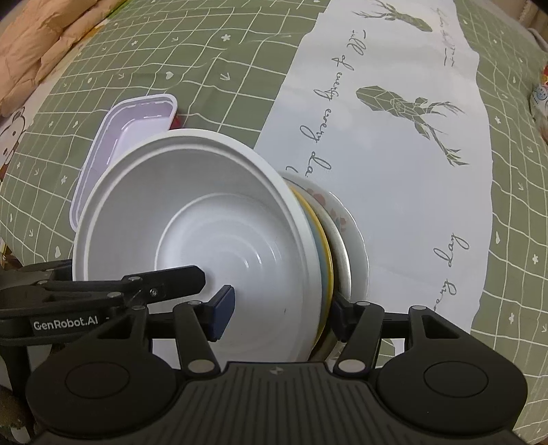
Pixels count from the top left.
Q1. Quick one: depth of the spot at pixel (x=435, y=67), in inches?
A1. 11.2 in.

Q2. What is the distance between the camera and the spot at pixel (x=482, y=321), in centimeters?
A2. 21.1 cm.

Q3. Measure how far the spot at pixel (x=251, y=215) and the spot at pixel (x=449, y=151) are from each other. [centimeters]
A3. 27.1 cm.

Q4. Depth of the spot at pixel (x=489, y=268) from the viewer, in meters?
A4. 0.225 m.

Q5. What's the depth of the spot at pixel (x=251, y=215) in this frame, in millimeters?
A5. 143 mm.

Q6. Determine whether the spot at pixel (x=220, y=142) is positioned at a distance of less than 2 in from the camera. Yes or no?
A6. No.

